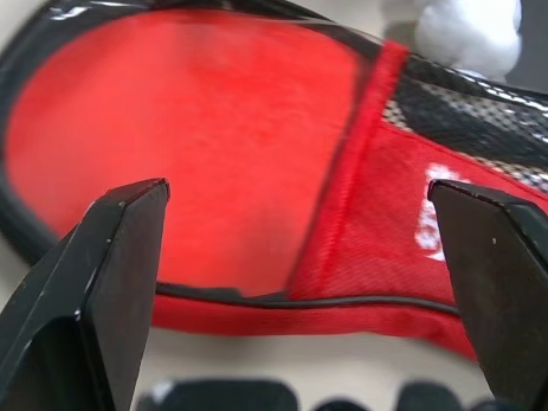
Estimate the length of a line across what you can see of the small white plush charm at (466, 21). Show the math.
Real size ≈ 5.2 cm
Opposite edges: (418, 21), (520, 21)
Size in pixels = 520 - 418 = 102 px
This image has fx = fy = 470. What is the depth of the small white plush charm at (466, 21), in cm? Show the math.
Depth = focal length · real size / size in pixels = 470 · 5.2 / 102 = 24.0 cm
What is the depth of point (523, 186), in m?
0.197
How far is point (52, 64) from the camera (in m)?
0.214
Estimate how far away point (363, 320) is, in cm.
16.6
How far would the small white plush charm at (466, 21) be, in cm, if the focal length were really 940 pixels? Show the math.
Depth = focal length · real size / size in pixels = 940 · 5.2 / 102 = 47.9 cm
